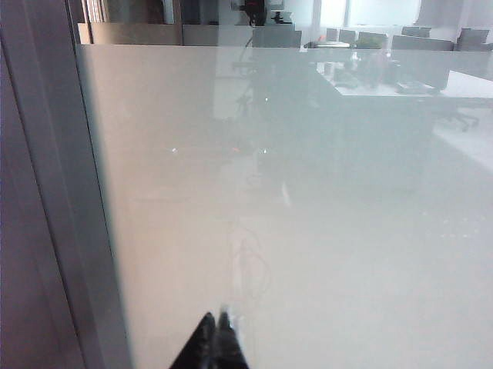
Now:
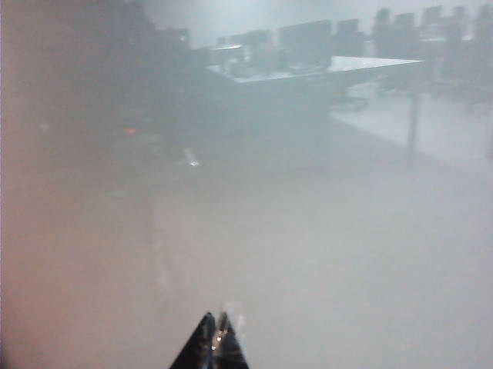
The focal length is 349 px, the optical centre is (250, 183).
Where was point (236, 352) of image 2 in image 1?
on the gripper
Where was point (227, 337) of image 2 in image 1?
on the gripper
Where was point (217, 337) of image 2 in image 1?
on the gripper
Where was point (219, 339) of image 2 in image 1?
on the gripper
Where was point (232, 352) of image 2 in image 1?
on the gripper
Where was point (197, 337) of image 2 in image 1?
on the gripper
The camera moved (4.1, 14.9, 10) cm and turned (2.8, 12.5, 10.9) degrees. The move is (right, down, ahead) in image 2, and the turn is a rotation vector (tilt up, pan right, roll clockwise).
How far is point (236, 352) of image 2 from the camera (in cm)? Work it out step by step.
Match in image 1: it moves with the camera, so can't triangulate
Estimated depth ~ 8.0 cm
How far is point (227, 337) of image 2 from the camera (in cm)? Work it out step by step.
Match in image 1: it moves with the camera, so can't triangulate
Estimated depth ~ 8.4 cm
